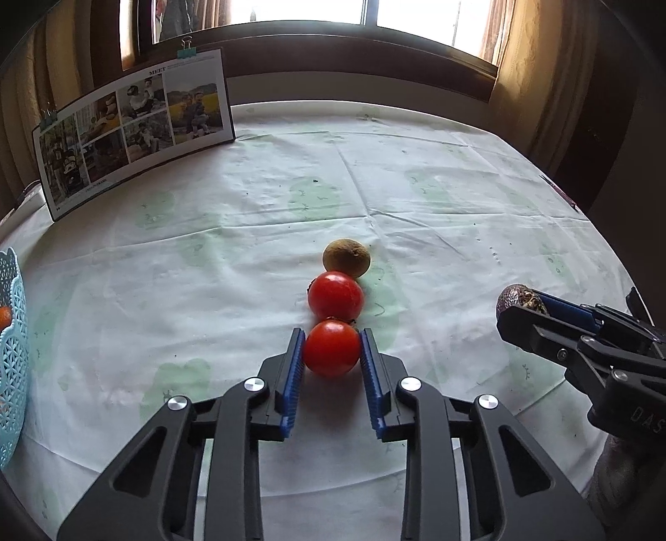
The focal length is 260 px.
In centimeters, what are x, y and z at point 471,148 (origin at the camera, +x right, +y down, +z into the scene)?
(24.6, -21.5, 35.8)

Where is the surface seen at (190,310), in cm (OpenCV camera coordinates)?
(-8.4, 2.3, 13.5)

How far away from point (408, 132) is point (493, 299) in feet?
1.030

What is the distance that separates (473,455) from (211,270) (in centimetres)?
16.9

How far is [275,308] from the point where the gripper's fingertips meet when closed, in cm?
3.6

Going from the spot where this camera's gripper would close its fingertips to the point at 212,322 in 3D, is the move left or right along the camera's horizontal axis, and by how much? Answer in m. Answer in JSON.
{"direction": "left", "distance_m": 0.066}

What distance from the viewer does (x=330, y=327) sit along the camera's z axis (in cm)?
11.2

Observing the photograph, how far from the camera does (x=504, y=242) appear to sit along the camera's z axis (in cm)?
19.9

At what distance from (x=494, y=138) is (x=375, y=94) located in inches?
13.94

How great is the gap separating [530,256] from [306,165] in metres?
0.246

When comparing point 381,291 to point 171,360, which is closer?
point 171,360

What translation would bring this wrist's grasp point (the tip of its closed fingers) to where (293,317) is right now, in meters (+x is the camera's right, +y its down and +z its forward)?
(-0.020, -0.010, 0.009)

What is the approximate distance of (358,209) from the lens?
0.207m

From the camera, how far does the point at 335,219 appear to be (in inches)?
7.76

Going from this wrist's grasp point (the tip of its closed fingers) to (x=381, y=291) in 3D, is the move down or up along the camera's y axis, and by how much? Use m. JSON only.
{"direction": "up", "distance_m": 0.023}

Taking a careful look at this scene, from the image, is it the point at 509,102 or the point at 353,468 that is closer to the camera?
the point at 353,468

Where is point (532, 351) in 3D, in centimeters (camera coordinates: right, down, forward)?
(9.2, 3.6, 8.6)

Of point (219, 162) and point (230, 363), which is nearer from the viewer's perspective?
point (230, 363)

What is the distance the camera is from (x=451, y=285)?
6.41 inches

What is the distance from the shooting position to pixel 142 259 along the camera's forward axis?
6.17 inches

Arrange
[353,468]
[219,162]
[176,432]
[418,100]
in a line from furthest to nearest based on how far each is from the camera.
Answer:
[418,100] > [219,162] > [353,468] > [176,432]

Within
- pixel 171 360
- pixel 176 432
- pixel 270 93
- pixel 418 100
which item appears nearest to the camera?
pixel 176 432

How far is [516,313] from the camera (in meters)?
0.096

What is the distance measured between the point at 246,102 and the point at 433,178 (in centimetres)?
56.4

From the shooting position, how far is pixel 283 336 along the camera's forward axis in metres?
0.132

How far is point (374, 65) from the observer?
536 mm

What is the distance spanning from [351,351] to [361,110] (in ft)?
1.356
